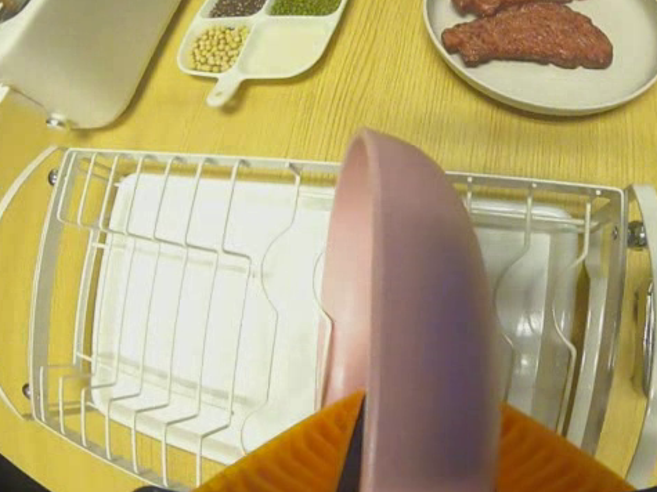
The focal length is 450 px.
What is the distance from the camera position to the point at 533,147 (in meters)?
0.283

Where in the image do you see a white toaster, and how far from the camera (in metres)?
[83, 21], 0.301 metres

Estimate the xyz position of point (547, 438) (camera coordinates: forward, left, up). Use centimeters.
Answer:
(9.9, -5.4, -6.0)

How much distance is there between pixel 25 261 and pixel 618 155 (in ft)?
1.917

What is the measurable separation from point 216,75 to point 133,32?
11.4cm

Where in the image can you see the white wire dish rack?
[166, 311]

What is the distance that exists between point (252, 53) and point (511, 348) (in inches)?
13.48

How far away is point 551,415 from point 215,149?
343mm

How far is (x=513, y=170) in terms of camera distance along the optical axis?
285 millimetres

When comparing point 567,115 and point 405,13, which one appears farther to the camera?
point 405,13

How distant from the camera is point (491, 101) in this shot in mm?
300

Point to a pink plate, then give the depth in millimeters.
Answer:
(408, 353), 85 millimeters

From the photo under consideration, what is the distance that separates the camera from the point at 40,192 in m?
0.445

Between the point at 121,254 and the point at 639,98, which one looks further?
the point at 121,254

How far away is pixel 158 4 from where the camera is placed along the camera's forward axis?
0.385 meters

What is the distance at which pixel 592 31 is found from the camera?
26.8cm

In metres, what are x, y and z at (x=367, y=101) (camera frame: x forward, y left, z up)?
(0.332, -0.027, 0.127)

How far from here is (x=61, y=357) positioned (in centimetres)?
38.7

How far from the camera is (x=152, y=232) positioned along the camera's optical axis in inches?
14.41

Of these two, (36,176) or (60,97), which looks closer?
(60,97)
